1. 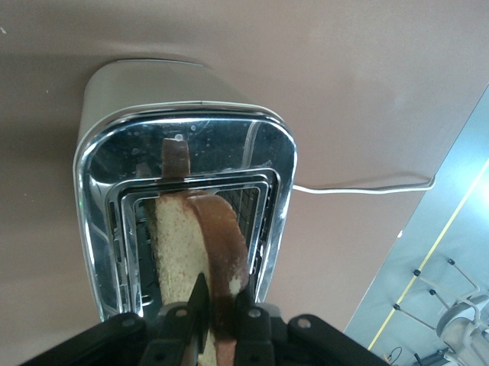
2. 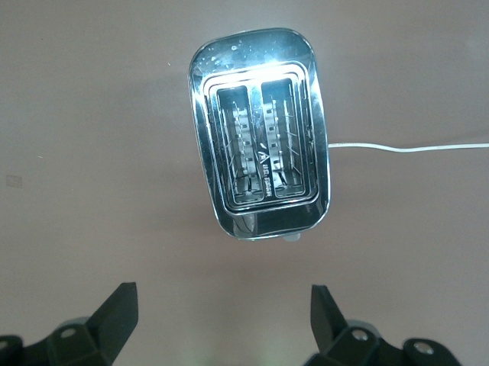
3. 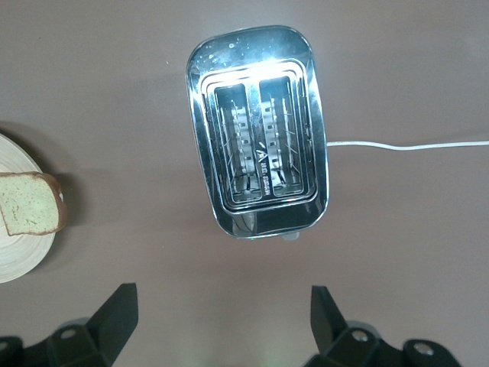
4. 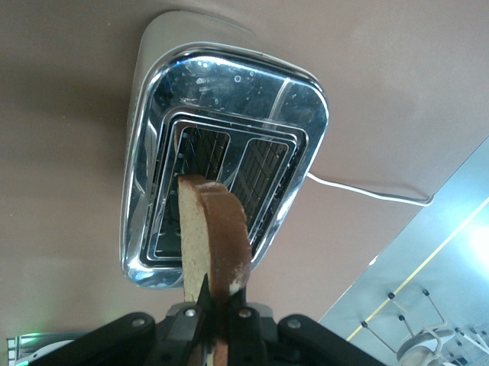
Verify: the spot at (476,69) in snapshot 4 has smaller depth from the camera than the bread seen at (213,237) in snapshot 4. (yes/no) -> no
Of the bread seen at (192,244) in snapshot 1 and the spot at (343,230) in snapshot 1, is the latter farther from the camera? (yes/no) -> yes
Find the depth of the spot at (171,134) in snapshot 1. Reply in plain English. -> The spot at (171,134) in snapshot 1 appears at a camera distance of 17.2cm.
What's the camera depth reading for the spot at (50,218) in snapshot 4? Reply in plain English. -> The estimated depth of the spot at (50,218) in snapshot 4 from the camera is 43.0cm.
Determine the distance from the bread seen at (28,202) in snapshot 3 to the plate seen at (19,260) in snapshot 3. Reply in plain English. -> Measured in 3D, the distance from the bread seen at (28,202) in snapshot 3 to the plate seen at (19,260) in snapshot 3 is 13.6cm.
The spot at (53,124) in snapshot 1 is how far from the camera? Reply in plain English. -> The spot at (53,124) in snapshot 1 lies at roughly 30.7cm from the camera.
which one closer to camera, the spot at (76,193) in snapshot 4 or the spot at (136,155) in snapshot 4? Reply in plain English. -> Measured from the camera, the closer of the spot at (76,193) in snapshot 4 and the spot at (136,155) in snapshot 4 is the spot at (136,155) in snapshot 4.
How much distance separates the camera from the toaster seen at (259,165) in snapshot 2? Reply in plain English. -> The estimated depth of the toaster seen at (259,165) in snapshot 2 from the camera is 36.4cm.
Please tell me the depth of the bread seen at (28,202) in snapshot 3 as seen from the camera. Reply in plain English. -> The distance between the camera and the bread seen at (28,202) in snapshot 3 comes out to 50.1cm.
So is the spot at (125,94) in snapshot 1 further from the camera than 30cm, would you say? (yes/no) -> no
